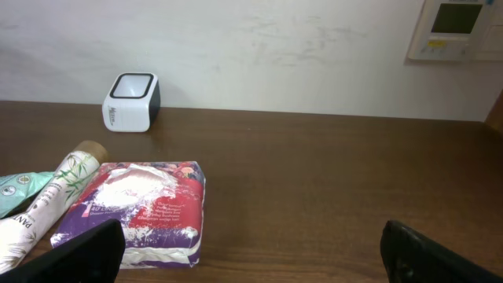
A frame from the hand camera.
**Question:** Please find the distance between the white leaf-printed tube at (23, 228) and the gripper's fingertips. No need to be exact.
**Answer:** Looks like 11 inches.

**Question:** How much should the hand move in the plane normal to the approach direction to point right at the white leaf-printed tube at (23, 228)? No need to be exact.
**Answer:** The gripper should go 9 inches left and 5 inches down.

